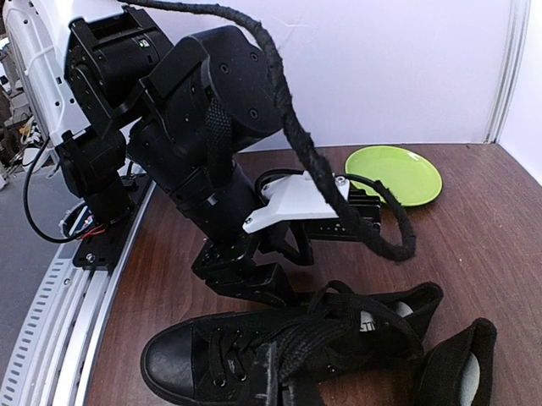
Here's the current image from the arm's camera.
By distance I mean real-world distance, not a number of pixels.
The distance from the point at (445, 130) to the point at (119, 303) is 68.1 cm.
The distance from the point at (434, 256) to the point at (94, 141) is 42.7 cm.
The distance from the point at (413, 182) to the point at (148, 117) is 37.2 cm.
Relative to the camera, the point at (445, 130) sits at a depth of 55.5 cm.
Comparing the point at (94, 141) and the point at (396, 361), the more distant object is the point at (94, 141).
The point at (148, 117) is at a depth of 17.0 cm.
